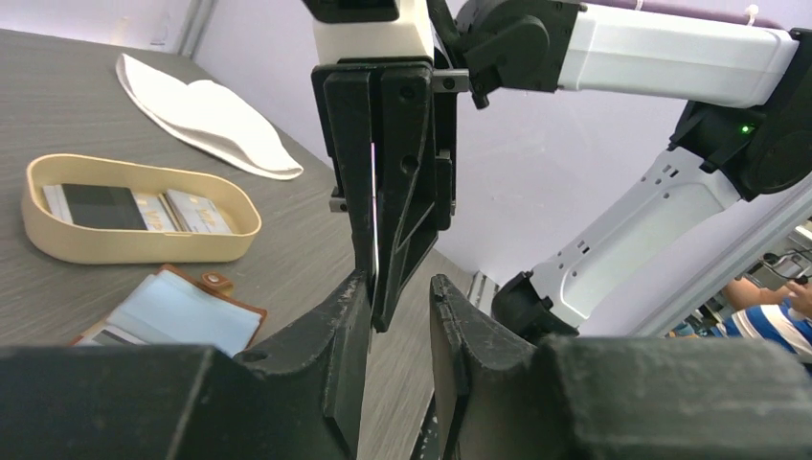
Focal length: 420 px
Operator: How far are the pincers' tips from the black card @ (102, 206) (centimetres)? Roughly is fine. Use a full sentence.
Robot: The black card @ (102, 206) is located 35 centimetres from the end effector's fingertips.
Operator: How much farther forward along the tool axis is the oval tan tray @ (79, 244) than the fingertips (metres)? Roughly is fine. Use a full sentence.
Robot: The along-axis distance from the fingertips to the oval tan tray @ (79, 244) works out to 0.11 metres.
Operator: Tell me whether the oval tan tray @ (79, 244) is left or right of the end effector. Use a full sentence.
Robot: To bring the tool in line with the oval tan tray @ (79, 244), nudge it left.
